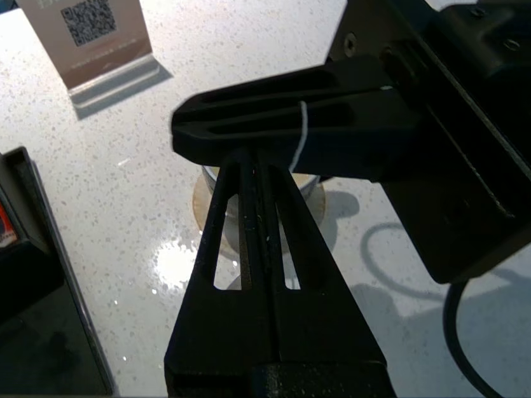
required jaw opening for the QR sign: 1.7in
the QR sign depth value: 15.1in
